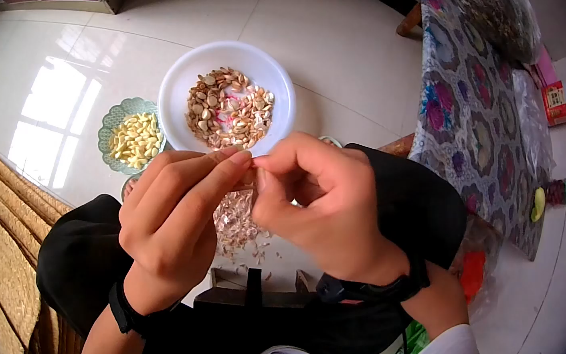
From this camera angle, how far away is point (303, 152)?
129 mm

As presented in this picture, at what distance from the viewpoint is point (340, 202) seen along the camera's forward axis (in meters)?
0.12

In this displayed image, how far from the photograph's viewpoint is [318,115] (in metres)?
0.70

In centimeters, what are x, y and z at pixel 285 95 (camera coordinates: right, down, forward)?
(1.2, -20.9, 60.9)

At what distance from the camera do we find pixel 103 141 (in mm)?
537

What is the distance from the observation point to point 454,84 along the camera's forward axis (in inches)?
13.90

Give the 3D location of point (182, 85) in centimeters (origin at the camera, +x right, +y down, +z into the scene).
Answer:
(-26.2, -24.7, 58.4)

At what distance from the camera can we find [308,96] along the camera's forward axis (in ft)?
2.31

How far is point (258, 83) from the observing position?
64.3 cm

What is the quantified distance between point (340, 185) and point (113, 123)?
68.0 cm

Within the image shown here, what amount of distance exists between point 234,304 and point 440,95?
1.702ft

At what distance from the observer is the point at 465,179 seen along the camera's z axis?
35.1 centimetres

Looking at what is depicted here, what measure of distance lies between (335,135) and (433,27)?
414mm

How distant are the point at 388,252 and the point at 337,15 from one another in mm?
861

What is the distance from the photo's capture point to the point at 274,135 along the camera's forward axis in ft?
2.00

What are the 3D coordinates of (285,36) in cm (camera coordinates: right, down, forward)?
(2.4, -44.9, 70.0)
